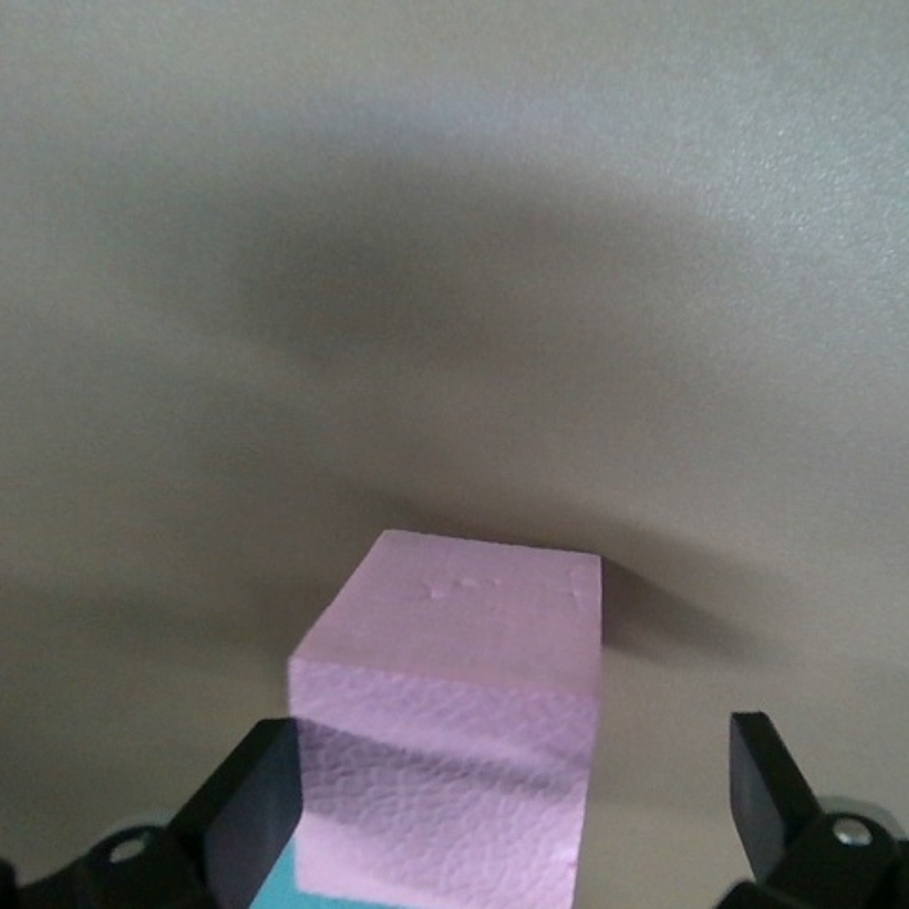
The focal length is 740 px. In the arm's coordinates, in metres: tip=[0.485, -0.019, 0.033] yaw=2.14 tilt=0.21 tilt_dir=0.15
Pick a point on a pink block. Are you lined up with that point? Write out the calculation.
Pink block: pixel (444, 680)
Going straight down, the gripper lands at: (516, 724)
Gap right in the picture ≈ -0.010 m
Gap up in the picture ≈ 0.027 m
Picture right, in the arm's axes = (cos(yaw), sin(yaw)) = (cos(2.14), sin(2.14)) = (-0.539, 0.842)
Picture up, in the arm's axes = (-sin(yaw), cos(yaw)) = (-0.842, -0.539)
Move = gap right × picture right + gap up × picture up = -0.010 × (-0.539, 0.842) + 0.027 × (-0.842, -0.539) = (-0.017, -0.023) m
Target = tip + move = (0.485, -0.019) + (-0.017, -0.023) = (0.468, -0.042) m
Length of the move = √((-0.017)² + (-0.023)²) = 0.029 m
Lined up (within 0.02 m)? 0.029 ≥ 0.02, so no
